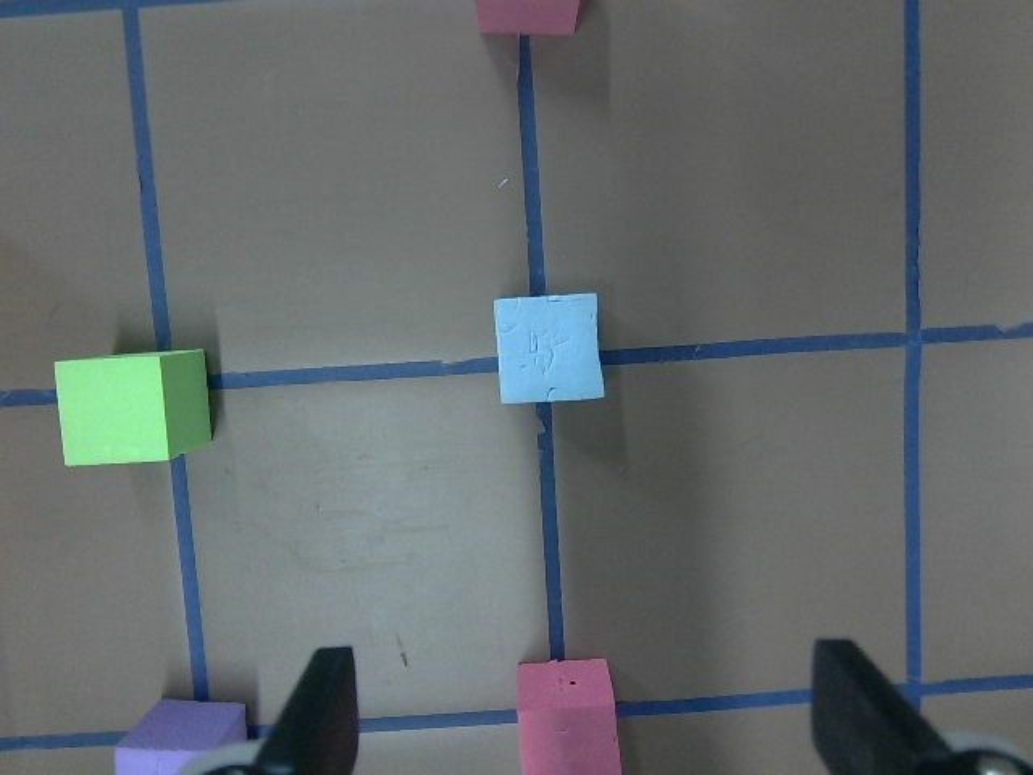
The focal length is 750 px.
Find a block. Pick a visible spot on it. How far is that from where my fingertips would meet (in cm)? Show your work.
Where the fingertips would meet: at (578, 659), depth ≈ 16.0 cm
Block: at (126, 407), depth ≈ 42.3 cm
Forward = object depth − fingertip depth = 42.3 − 16.0 = 26.3 cm
Right of the fingertips ≈ -23.5 cm
Down from the fingertips ≈ -4.8 cm
Straight-line distance = √(forward² + right² + down²) = √(26.3² + (-23.5)² + (-4.8)²) = 35.6 cm
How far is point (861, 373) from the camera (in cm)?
48.3
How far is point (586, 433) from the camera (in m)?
0.49
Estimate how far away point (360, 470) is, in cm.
48.8
